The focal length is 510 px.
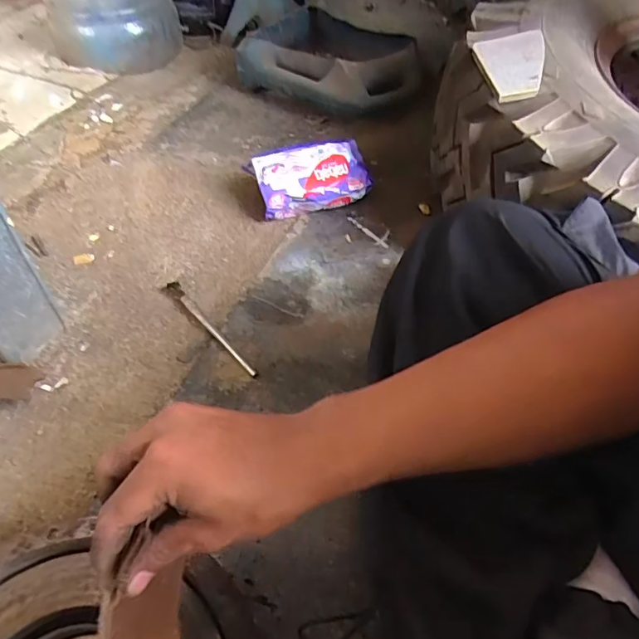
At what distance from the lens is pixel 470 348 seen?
0.31 m

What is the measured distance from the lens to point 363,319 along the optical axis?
61.1 centimetres

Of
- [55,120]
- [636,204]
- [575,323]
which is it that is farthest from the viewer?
[55,120]

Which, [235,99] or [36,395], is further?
[235,99]

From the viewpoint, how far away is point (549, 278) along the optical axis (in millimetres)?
348

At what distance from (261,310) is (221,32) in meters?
0.72

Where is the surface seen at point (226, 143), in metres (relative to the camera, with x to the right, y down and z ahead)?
(-0.146, -0.275, 0.805)

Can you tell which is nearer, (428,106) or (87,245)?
(87,245)

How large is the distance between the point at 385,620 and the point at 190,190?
59.6 centimetres

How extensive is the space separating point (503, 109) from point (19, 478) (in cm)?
60.3

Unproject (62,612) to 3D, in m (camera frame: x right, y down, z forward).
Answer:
(-0.183, 0.209, 0.366)

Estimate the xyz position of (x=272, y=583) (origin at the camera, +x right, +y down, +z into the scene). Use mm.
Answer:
(-39, 222, 431)

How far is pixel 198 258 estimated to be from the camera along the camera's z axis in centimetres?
66.5

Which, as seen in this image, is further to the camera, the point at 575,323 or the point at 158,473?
the point at 575,323

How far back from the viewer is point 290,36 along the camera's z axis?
0.94 metres

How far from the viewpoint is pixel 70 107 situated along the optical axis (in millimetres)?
857

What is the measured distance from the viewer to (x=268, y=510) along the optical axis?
0.27m

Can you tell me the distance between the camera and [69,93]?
2.900 ft

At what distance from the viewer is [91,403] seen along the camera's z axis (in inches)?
20.71

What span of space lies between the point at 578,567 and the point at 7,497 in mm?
470

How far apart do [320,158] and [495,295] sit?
1.364ft

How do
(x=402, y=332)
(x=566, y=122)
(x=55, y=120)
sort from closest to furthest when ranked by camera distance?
(x=402, y=332), (x=566, y=122), (x=55, y=120)

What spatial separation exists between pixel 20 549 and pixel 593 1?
34.77 inches
